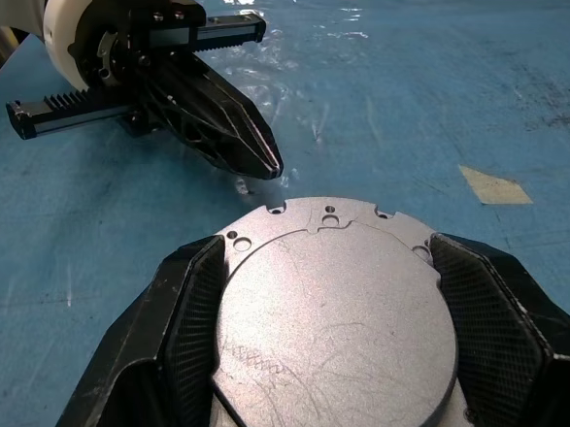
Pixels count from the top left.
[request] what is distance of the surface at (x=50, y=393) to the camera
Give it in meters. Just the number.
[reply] 0.121
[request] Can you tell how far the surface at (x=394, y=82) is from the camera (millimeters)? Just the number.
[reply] 264
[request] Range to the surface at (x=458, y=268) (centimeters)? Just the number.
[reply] 8.3
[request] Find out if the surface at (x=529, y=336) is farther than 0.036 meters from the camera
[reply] Yes
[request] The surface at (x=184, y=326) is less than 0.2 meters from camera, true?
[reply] Yes
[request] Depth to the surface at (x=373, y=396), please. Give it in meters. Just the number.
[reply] 0.070
